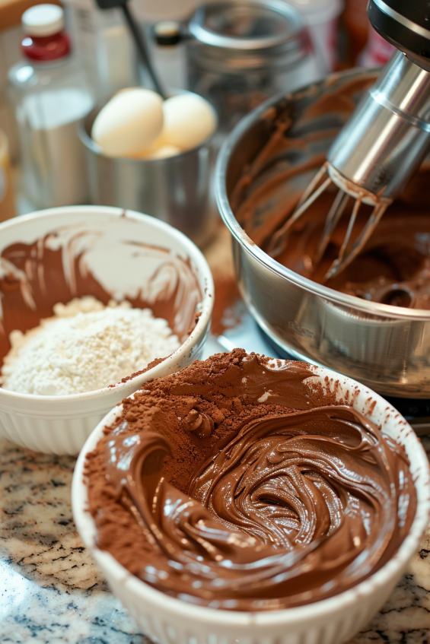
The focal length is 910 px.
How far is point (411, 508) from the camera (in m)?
0.472
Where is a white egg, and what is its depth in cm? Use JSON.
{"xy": [129, 122], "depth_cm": 66.3}
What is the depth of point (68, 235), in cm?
63.8
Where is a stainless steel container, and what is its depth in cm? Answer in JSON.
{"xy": [154, 185], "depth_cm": 68.1}
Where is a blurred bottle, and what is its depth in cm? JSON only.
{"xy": [50, 111], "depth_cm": 72.7}
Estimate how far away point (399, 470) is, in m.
0.486
